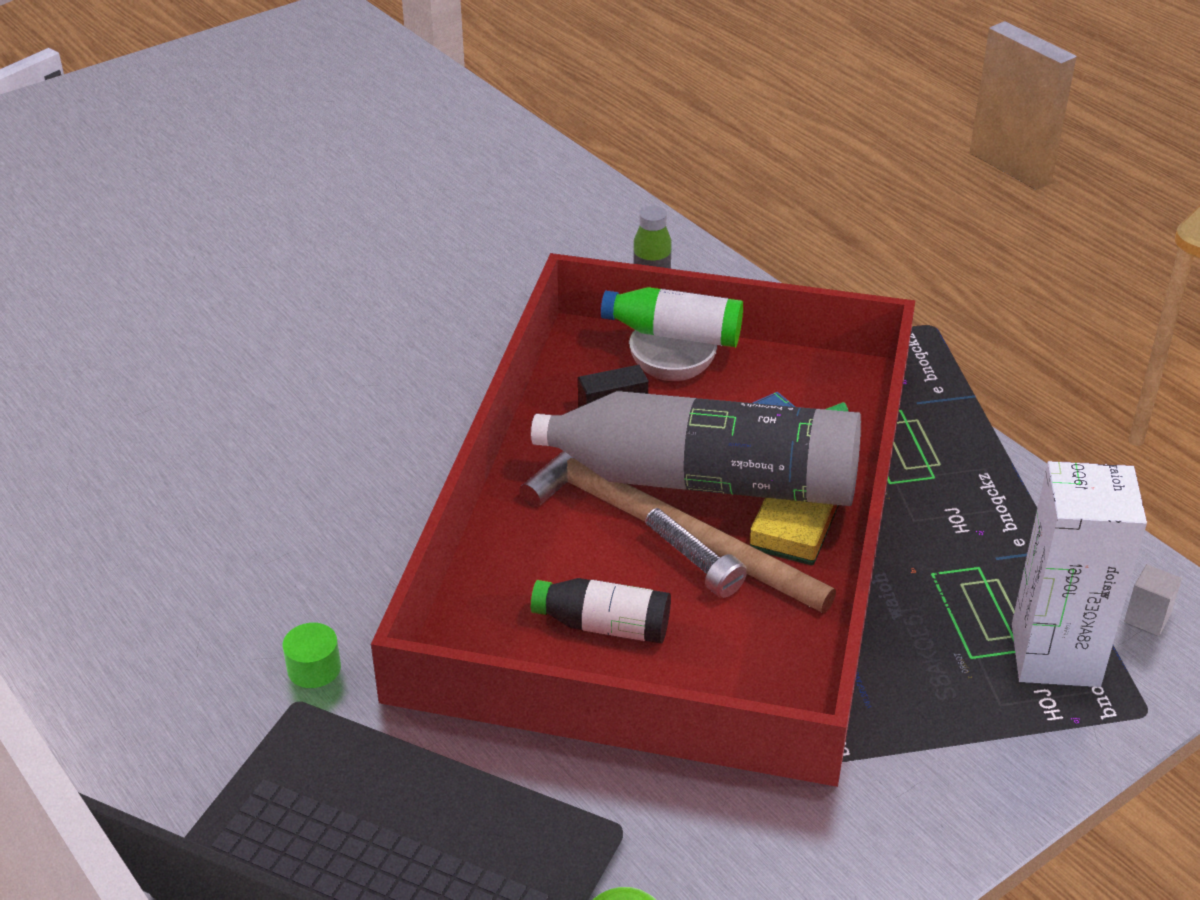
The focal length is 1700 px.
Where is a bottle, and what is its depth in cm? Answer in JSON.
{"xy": [676, 315], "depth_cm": 177.5}
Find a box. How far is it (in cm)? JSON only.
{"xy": [1077, 572], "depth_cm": 139.7}
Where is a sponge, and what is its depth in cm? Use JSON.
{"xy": [792, 529], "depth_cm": 159.3}
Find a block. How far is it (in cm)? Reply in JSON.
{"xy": [1152, 599], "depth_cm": 150.9}
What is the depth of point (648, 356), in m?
1.832
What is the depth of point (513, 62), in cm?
430.6
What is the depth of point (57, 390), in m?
1.807
